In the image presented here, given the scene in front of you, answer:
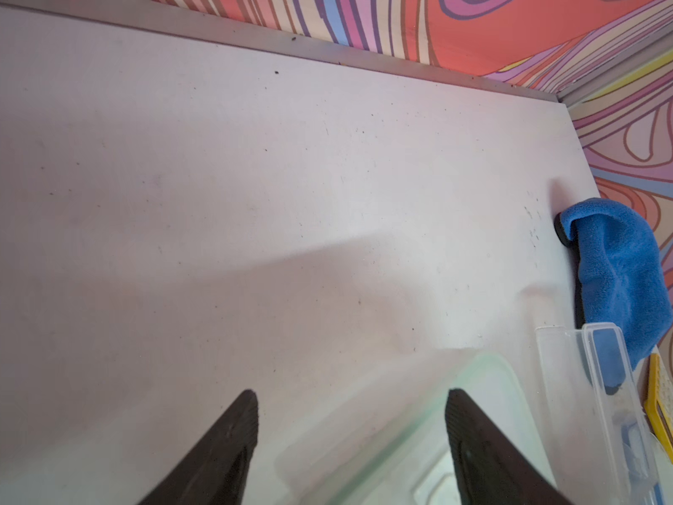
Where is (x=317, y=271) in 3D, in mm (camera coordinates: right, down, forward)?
(-11, 11, 174)

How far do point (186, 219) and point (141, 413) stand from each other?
0.265 feet

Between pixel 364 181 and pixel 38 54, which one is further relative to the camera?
pixel 364 181

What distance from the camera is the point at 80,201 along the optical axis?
12.7cm

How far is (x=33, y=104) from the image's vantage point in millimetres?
126

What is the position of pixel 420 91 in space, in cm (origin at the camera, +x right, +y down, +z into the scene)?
(8.4, -15.0, 27.4)

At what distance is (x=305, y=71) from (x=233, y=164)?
94 millimetres

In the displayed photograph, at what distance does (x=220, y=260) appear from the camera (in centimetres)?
14.8

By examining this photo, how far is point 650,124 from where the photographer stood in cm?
46.7

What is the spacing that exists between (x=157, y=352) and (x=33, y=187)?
79mm

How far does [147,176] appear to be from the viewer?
5.55 inches

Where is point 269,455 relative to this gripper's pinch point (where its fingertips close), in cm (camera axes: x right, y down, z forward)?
(-3.8, 4.3, 4.4)

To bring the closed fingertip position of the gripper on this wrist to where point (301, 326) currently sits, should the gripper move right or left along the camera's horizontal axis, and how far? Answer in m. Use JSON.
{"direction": "left", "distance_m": 0.025}

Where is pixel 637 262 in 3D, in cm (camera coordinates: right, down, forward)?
(40.1, 1.3, 35.2)

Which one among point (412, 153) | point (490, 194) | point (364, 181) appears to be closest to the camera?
point (364, 181)

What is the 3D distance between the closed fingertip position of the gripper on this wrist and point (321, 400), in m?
0.07

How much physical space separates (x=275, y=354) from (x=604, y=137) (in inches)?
28.29

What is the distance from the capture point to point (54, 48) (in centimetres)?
13.4

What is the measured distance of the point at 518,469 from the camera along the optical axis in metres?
0.06

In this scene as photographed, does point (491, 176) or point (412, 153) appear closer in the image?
point (412, 153)

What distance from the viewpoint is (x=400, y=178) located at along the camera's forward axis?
0.23 meters

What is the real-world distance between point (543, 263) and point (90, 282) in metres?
0.40

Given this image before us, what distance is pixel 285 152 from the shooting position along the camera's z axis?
0.598ft

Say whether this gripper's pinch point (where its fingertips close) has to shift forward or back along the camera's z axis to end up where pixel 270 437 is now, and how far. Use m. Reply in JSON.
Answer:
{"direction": "forward", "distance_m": 0.046}

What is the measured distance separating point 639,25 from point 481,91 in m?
0.31

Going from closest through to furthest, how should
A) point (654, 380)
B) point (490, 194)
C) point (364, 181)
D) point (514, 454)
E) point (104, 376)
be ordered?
1. point (514, 454)
2. point (104, 376)
3. point (364, 181)
4. point (490, 194)
5. point (654, 380)

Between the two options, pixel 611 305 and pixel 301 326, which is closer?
pixel 301 326
